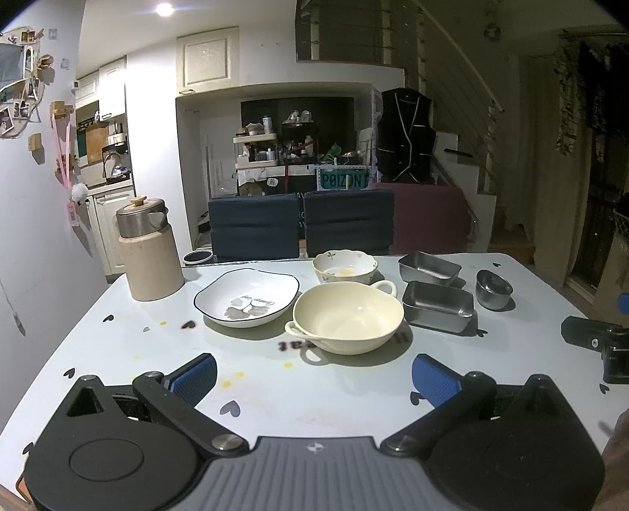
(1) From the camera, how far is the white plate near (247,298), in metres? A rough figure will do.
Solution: Approximately 0.61 metres.
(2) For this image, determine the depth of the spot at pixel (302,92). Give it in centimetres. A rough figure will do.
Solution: Approximately 217 centimetres.
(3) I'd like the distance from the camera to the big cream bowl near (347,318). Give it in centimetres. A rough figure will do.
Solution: Approximately 54 centimetres.
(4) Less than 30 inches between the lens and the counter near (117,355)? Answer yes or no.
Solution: Yes.
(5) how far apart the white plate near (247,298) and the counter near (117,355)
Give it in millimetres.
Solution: Approximately 294 millimetres.
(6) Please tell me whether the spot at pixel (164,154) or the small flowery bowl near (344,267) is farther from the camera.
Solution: The spot at pixel (164,154).
